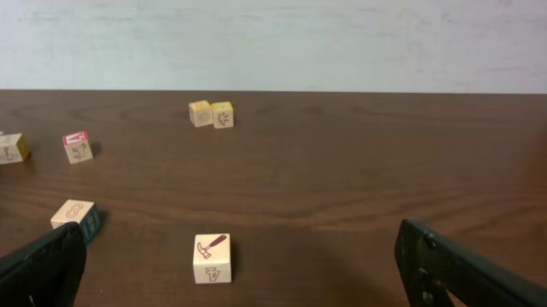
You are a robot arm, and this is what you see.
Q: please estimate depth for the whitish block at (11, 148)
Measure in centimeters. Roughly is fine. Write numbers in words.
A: forty-one centimetres
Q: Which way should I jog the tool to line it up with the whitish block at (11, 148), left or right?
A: left
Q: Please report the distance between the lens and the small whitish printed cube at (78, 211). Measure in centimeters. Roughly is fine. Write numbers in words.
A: thirty centimetres
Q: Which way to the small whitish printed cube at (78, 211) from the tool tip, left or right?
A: left
